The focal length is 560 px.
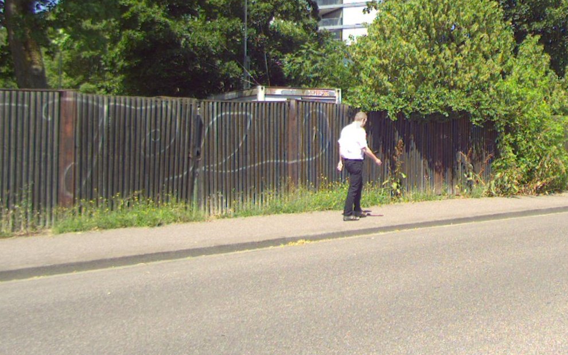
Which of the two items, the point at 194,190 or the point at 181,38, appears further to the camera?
the point at 181,38

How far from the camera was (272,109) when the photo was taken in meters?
10.9

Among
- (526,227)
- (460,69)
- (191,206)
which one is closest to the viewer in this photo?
(526,227)

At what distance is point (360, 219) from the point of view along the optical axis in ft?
30.9

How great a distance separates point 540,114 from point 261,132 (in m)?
7.78

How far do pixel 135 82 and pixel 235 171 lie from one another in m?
22.7

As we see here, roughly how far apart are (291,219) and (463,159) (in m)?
5.85

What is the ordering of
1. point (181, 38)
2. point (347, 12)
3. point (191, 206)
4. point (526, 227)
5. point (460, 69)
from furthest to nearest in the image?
point (347, 12) → point (181, 38) → point (460, 69) → point (191, 206) → point (526, 227)

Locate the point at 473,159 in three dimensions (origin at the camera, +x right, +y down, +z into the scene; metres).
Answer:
(4.79, -0.41, 13.80)

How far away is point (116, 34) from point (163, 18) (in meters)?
3.48

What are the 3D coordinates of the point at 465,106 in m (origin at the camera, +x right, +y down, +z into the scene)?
(4.34, -1.62, 13.01)

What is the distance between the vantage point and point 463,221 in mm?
9670

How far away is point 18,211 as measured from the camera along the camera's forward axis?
8860 mm

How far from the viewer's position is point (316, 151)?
11.5 meters

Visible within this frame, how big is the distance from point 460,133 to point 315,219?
5915mm

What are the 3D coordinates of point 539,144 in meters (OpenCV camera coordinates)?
(6.45, -0.77, 13.55)

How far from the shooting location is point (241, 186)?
10694mm

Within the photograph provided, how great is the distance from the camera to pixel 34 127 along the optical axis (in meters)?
9.03

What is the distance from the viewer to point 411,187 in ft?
40.3

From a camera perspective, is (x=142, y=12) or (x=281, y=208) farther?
(x=142, y=12)

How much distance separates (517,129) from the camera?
14.1 meters

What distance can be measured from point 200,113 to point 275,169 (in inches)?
70.9

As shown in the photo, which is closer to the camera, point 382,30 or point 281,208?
point 281,208
